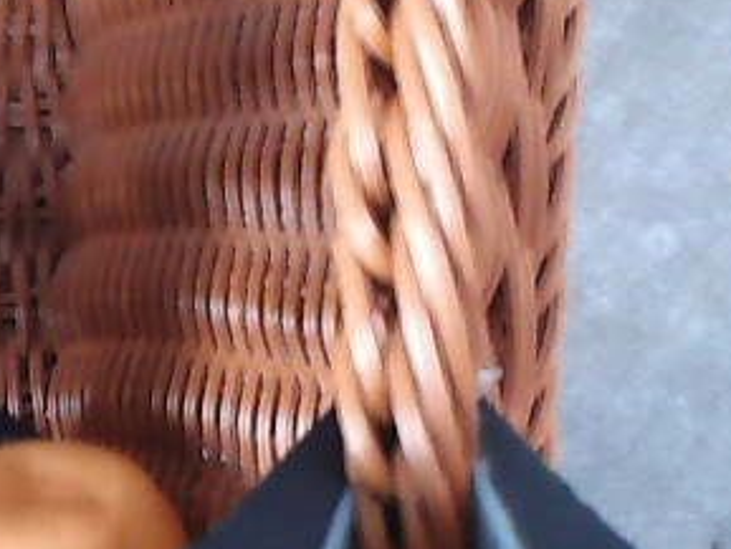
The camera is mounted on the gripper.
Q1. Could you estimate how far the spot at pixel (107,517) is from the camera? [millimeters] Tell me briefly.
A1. It's about 208 mm away.

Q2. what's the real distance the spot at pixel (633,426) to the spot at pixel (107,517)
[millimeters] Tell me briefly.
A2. About 161 mm.

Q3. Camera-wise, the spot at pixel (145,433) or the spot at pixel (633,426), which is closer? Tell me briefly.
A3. The spot at pixel (145,433) is the nearer one.

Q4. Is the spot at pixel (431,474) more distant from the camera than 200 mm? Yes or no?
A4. no

